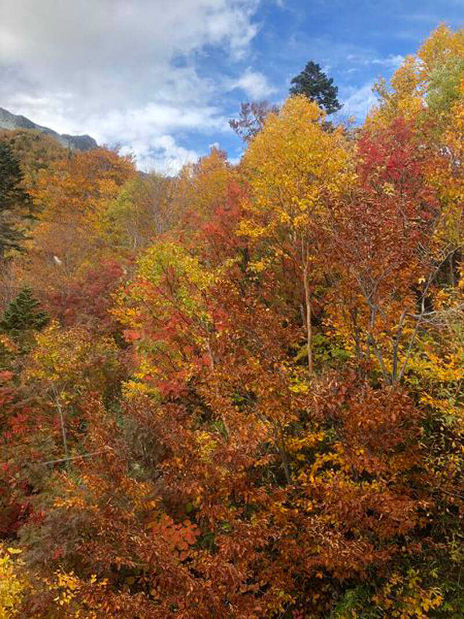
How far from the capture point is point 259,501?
24.2 ft

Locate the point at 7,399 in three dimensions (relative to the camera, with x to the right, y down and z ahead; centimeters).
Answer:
(-752, 301, 1277)

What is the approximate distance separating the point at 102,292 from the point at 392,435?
63.9 ft

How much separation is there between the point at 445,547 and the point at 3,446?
1202 cm

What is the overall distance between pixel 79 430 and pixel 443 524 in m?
13.0

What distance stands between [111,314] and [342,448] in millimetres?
16454

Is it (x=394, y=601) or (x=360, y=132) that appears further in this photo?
(x=360, y=132)

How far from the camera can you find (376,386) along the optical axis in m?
11.5

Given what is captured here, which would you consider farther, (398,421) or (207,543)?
(207,543)

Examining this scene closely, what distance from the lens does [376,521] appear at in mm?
6898

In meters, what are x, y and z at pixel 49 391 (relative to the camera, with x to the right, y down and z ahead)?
(-7.09, 3.18, 14.84)

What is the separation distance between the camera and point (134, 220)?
30.8 meters

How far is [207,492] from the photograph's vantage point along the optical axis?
6887mm

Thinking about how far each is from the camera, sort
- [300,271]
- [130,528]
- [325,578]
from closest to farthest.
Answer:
[130,528], [325,578], [300,271]

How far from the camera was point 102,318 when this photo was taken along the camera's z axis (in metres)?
21.7

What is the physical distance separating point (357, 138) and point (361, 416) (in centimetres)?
2236

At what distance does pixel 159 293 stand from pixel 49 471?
6393 mm

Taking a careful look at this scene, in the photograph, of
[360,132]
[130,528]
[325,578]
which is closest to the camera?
[130,528]

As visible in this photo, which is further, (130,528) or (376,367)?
(376,367)

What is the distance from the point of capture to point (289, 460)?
1012cm

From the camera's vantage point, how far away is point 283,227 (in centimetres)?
1641

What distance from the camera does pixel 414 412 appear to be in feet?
21.9

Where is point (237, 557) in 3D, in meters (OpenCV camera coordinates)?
(0.09, 4.25, 6.53)
